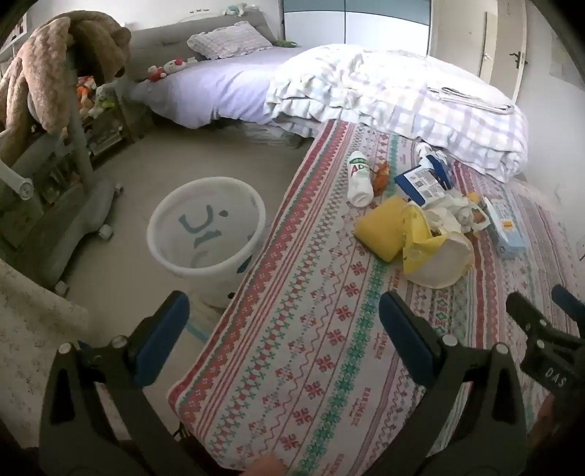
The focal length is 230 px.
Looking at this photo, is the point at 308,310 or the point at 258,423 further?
the point at 308,310

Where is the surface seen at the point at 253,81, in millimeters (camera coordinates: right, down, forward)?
(-102, -494, 629)

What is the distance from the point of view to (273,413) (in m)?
0.148

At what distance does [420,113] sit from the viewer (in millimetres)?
353

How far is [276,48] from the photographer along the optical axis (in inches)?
57.47

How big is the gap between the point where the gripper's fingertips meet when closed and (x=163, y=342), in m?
0.075

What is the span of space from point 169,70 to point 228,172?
76.2 centimetres

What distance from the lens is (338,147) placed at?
0.407 m

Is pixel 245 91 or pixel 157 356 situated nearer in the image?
pixel 157 356

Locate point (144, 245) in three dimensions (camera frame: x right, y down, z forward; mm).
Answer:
(-471, 51, 659)

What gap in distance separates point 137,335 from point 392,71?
24.84 inches

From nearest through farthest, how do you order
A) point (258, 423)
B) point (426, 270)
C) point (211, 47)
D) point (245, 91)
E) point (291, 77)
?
point (258, 423)
point (426, 270)
point (291, 77)
point (245, 91)
point (211, 47)

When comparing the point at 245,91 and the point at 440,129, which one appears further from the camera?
the point at 245,91

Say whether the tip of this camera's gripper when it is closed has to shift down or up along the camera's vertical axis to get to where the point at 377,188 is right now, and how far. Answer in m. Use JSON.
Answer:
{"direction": "up", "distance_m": 0.097}

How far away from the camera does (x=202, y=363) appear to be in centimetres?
19.0

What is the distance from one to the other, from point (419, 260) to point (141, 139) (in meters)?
1.675

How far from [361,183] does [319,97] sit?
296 millimetres

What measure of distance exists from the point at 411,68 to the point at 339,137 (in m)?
0.289

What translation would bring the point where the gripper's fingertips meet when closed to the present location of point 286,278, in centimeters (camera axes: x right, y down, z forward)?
(0.3, 1.7, 10.8)

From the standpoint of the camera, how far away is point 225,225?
44.4cm

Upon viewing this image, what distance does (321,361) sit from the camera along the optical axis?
17.9 cm

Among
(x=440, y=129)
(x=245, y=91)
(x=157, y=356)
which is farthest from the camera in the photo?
(x=245, y=91)

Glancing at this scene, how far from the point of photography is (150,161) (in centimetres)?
102.1

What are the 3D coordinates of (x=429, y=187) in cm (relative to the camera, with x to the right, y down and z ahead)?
(21.4, -6.3, 27.6)

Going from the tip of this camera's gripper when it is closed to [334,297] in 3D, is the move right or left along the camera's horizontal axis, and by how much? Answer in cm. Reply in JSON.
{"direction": "right", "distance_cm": 5.3}

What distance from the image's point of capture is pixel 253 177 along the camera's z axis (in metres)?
0.856

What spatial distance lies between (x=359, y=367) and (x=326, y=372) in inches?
1.25
